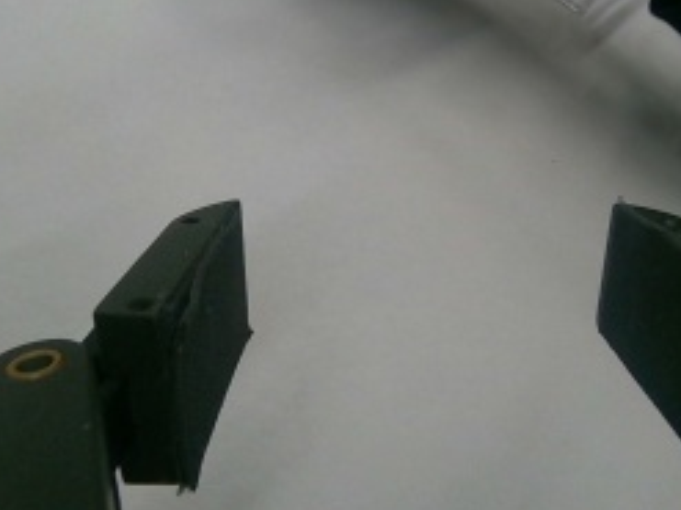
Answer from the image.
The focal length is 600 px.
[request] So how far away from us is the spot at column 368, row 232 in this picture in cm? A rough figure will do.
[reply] Around 21 centimeters
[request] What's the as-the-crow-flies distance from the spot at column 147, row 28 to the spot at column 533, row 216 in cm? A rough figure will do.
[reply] Around 17 centimeters
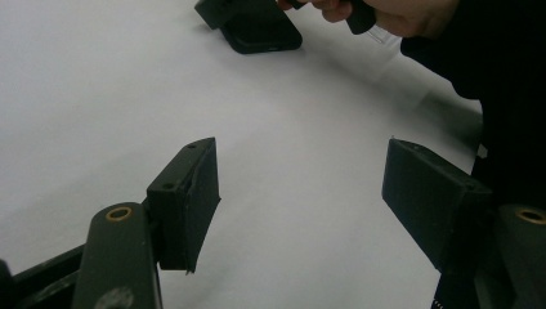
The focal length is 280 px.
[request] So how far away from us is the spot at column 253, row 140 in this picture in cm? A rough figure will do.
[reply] Around 20 centimeters
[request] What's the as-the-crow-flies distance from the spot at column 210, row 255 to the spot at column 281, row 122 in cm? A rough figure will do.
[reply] Around 11 centimeters
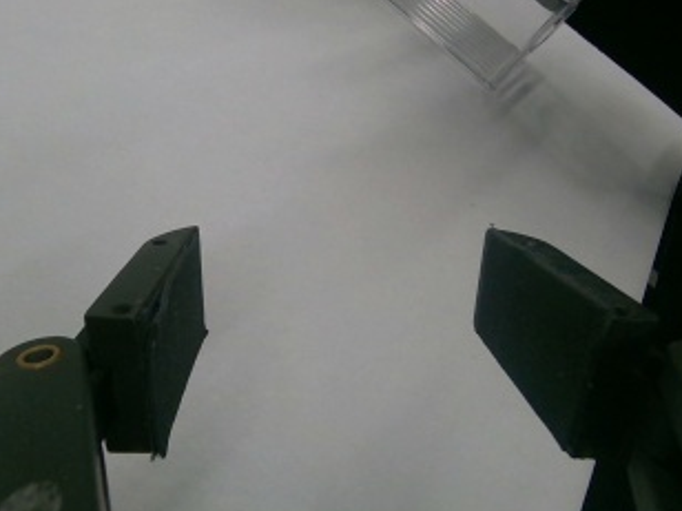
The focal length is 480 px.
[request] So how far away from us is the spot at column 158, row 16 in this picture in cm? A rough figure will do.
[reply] Around 25 centimeters
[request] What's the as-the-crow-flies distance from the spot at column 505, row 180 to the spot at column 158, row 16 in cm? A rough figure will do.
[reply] Around 23 centimeters
